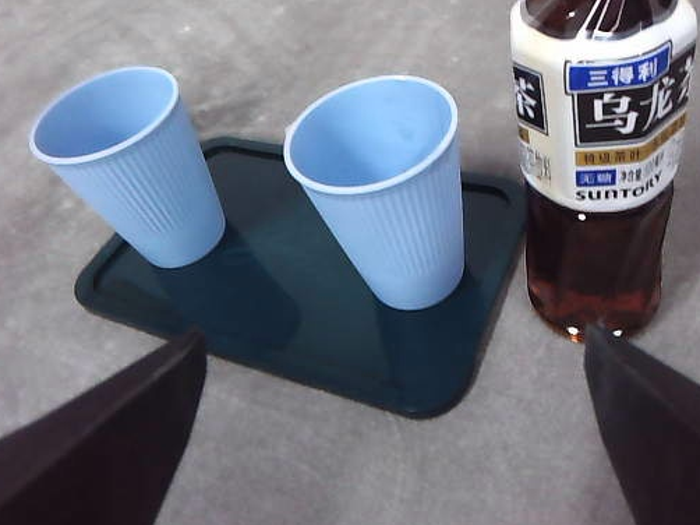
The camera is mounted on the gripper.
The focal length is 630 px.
Question: Distance and direction, both horizontal and vertical, from the gripper's aim to the bottle seen at x=604, y=34? (Unit: mm) Return JSON. Count left and down as positive.
Answer: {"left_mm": -65, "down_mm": -48}

Question: Estimate the straight-line distance from the gripper tips to the tray seen at x=279, y=302. (Unit: mm) Return JSON.
Answer: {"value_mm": 253}

Question: Would you say the cup seen at x=373, y=155 is left or right of the gripper? Return JSON.
Answer: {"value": "left"}

Question: How far ahead of your fingertips is the bottle seen at x=604, y=34, counting only the way the gripper faces? (Unit: mm) Return JSON.
Answer: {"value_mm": 97}

